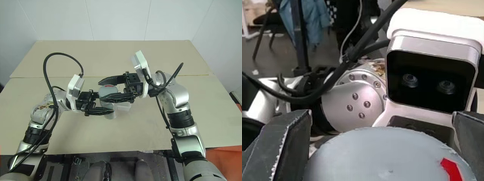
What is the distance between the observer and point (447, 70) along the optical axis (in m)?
0.145

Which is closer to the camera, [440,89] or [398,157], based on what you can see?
[398,157]

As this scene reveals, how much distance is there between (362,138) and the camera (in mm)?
95

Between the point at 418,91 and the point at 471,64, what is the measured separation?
0.097 feet

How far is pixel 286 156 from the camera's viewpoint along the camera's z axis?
69 millimetres

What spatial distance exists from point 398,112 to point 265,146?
11.0cm

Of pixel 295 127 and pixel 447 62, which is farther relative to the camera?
pixel 447 62

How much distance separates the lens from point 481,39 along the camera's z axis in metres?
0.148

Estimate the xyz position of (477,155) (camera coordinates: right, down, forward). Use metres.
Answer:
(0.031, 0.018, 0.086)

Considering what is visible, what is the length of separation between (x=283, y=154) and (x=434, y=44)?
98 mm

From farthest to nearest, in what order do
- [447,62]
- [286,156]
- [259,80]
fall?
[259,80] → [447,62] → [286,156]

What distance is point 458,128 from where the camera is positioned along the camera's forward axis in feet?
0.337

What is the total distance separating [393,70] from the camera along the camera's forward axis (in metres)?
0.155

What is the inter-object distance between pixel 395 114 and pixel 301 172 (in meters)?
0.100

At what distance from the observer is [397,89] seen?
0.162 metres

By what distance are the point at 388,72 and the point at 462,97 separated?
3.8cm

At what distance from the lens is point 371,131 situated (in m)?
0.098

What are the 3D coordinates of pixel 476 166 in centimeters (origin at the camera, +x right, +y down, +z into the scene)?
(3.0, 2.1, 8.6)

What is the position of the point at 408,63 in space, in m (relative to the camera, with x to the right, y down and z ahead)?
(0.021, -0.013, 0.149)

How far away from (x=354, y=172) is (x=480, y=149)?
34mm

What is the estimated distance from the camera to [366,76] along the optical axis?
27.7 centimetres

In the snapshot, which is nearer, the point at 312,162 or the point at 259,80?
the point at 312,162

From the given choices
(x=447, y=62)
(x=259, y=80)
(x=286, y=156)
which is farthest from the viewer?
(x=259, y=80)
